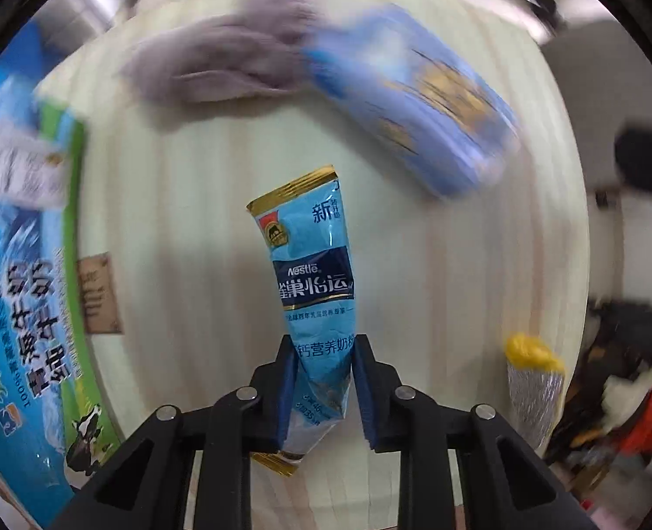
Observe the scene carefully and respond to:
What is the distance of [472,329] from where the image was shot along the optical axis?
0.417ft

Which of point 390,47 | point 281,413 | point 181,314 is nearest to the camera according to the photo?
point 281,413

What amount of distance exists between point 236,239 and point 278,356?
54 mm

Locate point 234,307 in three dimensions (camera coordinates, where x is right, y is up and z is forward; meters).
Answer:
(-0.042, -0.019, 0.116)

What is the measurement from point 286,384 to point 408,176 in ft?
0.330

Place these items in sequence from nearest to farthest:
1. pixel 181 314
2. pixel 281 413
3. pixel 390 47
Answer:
pixel 281 413 → pixel 390 47 → pixel 181 314

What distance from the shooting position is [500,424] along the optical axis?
2.05 inches

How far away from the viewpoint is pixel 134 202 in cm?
10.7

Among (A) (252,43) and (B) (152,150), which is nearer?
(A) (252,43)

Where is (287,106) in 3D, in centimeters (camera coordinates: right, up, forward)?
(-1.8, 7.4, 10.9)

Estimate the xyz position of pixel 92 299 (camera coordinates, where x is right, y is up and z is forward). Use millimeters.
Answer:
(-134, -19, 110)

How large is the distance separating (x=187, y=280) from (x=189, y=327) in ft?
0.075

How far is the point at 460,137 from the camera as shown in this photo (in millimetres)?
96

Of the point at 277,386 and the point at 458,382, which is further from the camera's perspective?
the point at 458,382

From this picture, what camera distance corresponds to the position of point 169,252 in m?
0.111

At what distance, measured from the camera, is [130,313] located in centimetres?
11.2

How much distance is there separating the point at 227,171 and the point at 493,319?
0.516 feet

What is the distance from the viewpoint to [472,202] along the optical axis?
12.0 centimetres

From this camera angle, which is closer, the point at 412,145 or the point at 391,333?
the point at 412,145

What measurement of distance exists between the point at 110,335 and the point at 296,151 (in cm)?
14.2

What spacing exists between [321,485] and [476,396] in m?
0.115

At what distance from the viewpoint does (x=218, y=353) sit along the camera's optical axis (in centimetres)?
11.8

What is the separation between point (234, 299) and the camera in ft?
0.381
